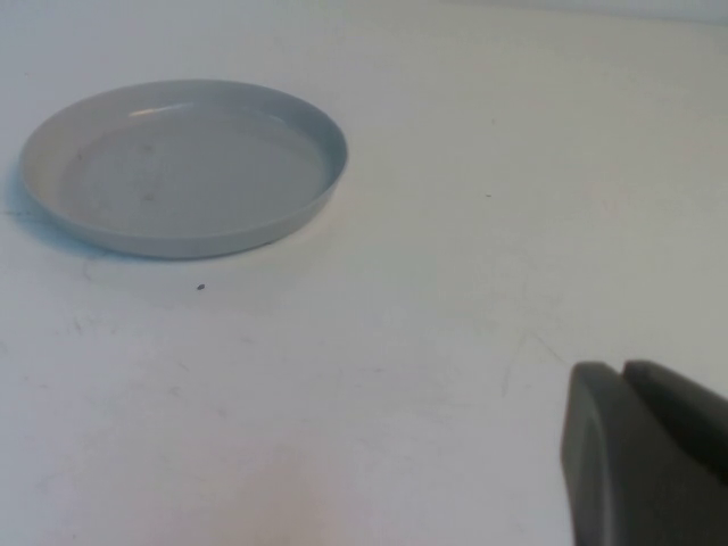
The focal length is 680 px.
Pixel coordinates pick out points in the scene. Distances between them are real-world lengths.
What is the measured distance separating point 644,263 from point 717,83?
13.51 inches

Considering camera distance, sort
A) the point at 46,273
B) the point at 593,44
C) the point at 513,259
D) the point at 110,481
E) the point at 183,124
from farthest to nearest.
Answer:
the point at 593,44 → the point at 183,124 → the point at 513,259 → the point at 46,273 → the point at 110,481

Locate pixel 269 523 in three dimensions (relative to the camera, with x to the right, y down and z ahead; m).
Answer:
(-0.032, 0.091, 0.256)

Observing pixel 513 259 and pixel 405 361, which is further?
pixel 513 259

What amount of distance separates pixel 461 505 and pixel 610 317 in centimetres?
15.1

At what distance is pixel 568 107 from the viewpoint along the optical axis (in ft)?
1.881

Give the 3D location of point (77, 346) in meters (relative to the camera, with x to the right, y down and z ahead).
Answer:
(-0.126, 0.030, 0.315)

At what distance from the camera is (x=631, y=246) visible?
1.381ft

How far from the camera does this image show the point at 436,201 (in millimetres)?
440

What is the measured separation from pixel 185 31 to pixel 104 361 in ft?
1.336

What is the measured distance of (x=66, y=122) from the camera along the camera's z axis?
439mm

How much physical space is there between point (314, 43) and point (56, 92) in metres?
0.234

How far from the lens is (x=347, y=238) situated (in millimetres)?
401

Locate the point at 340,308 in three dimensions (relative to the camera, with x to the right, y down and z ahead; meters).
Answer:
(-0.007, 0.015, 0.352)

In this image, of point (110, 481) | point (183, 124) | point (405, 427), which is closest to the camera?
point (110, 481)

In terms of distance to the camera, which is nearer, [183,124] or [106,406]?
[106,406]

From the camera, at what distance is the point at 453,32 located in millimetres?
691

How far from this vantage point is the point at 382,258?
0.388 m

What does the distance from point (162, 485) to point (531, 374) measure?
175 millimetres

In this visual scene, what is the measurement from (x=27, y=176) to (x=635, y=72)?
1.761ft

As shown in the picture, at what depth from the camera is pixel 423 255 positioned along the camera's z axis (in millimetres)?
395

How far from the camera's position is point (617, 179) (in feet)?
1.592

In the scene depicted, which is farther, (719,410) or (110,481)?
(110,481)
